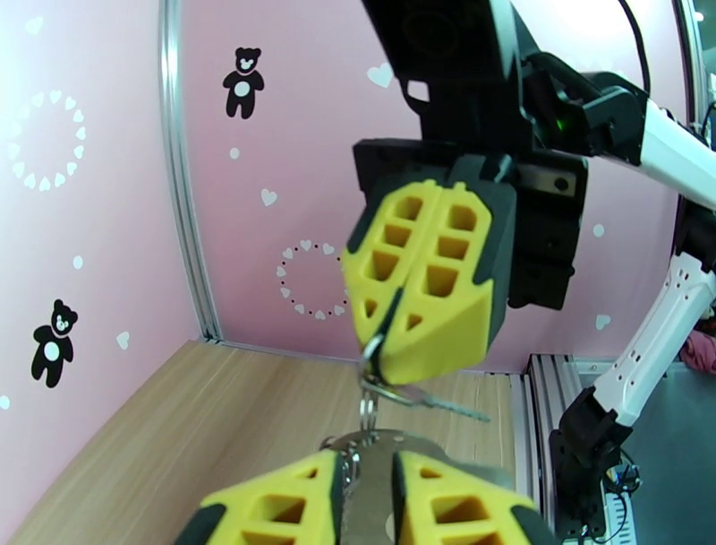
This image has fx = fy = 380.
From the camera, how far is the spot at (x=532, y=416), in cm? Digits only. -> 54.3
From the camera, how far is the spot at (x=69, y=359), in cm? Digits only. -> 47.6
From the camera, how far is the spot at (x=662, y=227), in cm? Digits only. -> 51.8
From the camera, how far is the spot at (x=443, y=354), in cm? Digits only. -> 11.2
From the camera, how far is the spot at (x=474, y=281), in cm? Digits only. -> 10.8
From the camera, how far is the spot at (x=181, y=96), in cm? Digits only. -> 66.4
